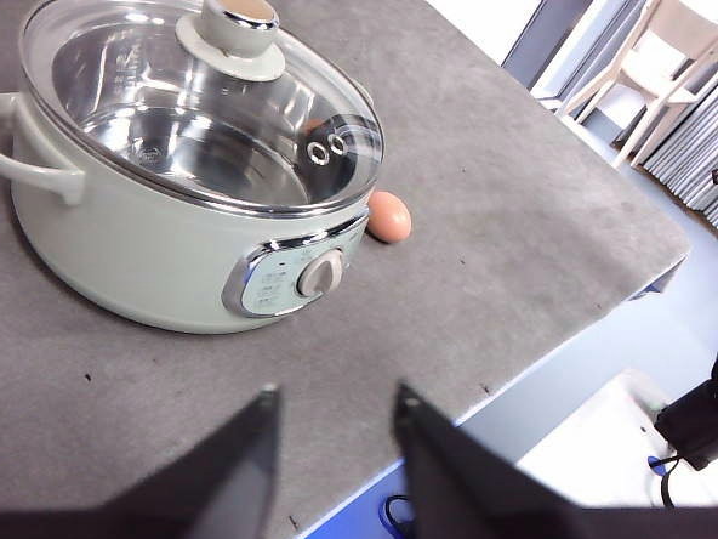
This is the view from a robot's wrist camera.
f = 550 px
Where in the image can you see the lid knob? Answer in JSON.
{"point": [229, 24]}
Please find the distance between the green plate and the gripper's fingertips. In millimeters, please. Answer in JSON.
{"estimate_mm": null}
